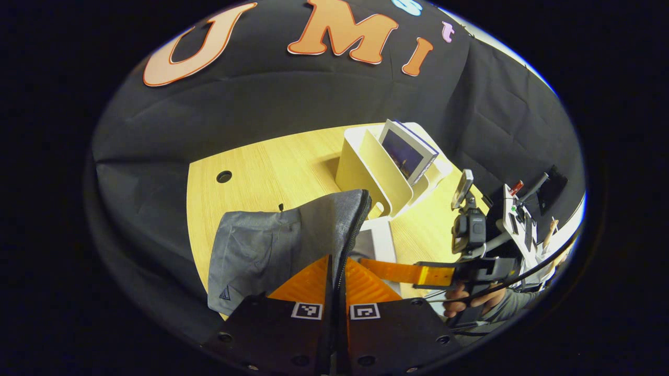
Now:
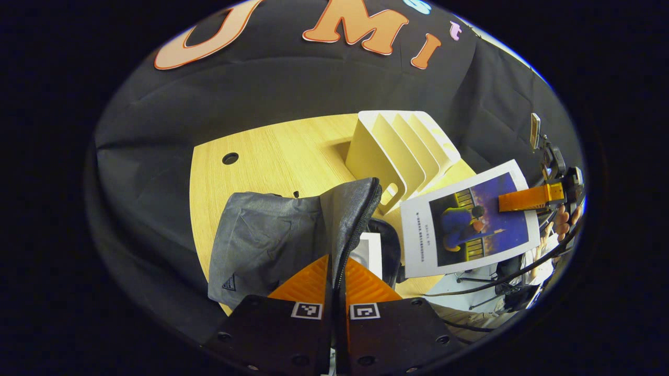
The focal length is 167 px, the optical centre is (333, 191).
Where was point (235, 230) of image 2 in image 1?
[228, 247]
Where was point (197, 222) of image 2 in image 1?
[195, 238]
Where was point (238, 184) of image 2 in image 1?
[231, 202]
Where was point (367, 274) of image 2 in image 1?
on the gripper
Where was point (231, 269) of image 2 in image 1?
[226, 281]
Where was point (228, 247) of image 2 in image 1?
[223, 262]
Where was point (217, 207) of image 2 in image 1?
[212, 224]
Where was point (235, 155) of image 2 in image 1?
[228, 173]
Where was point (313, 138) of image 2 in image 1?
[304, 154]
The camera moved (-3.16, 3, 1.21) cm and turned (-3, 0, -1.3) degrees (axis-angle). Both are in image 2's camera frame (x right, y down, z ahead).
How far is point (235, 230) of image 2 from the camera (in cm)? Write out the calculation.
In image 1: (228, 247)
Lens distortion: too large to triangulate
Depth ≈ 30.0 cm
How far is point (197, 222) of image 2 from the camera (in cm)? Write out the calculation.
In image 1: (195, 238)
Lens distortion: too large to triangulate
Depth ≈ 32.4 cm
